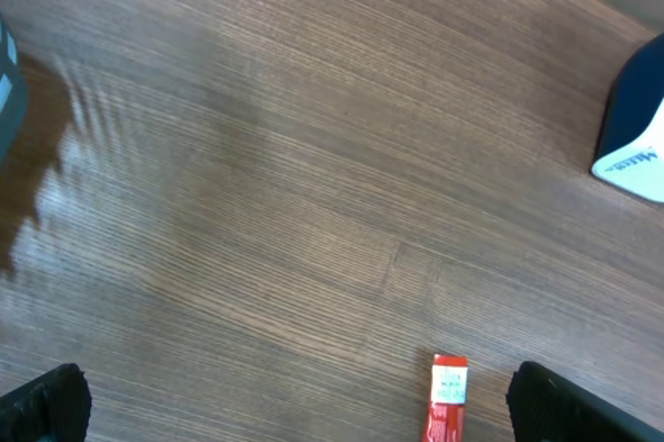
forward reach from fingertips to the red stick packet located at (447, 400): 15.2cm
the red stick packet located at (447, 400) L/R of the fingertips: Right
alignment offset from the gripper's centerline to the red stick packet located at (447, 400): Right 10.7cm and down 16.9cm
